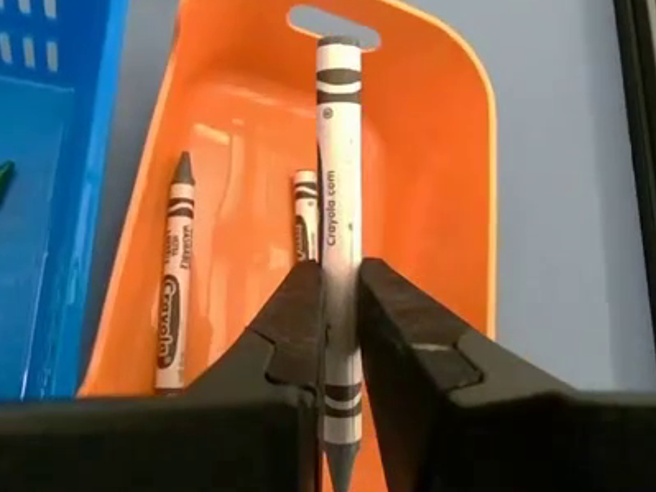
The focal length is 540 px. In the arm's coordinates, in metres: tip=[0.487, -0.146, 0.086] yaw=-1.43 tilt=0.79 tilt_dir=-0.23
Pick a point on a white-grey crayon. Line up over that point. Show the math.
White-grey crayon: pixel (336, 155)
Spot straight below the gripper: (236, 341)
Error right in the picture ≈ -0.009 m, ignoring height (the point only appears right of the landing spot because of the viewpoint)
Error up in the picture ≈ 0.022 m
Picture right, in the arm's axes = (cos(yaw), sin(yaw)) = (cos(-1.43), sin(-1.43)) = (0.140, -0.990)
Picture up, in the arm's axes = (-sin(yaw), cos(yaw)) = (0.990, 0.140)
Move = error right * picture right + error up * picture up = -0.009 * (0.140, -0.990) + 0.022 * (0.990, 0.140) = (0.021, 0.012) m
Target = tip + move = (0.487, -0.146) + (0.021, 0.012) = (0.508, -0.134) m
Length of the move = sqrt(0.021^2 + 0.012^2) = 0.024 m
Lined up before moving (within 0.02 m)? 0.024 >= 0.02, so no
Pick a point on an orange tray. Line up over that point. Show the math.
Orange tray: pixel (423, 122)
Spot straight below the gripper: (236, 341)
Error right in the picture ≈ 0.057 m
Error up in the picture ≈ 0.076 m
Picture right, in the arm's axes = (cos(yaw), sin(yaw)) = (cos(-1.43), sin(-1.43)) = (0.140, -0.990)
Picture up, in the arm's axes = (-sin(yaw), cos(yaw)) = (0.990, 0.140)
Move = error right * picture right + error up * picture up = 0.057 * (0.140, -0.990) + 0.076 * (0.990, 0.140) = (0.083, -0.046) m
Target = tip + move = (0.487, -0.146) + (0.083, -0.046) = (0.570, -0.192) m
Length of the move = sqrt(0.083^2 + (-0.046)^2) = 0.095 m
Lined up before moving (within 0.02 m)? 0.095 >= 0.02, so no
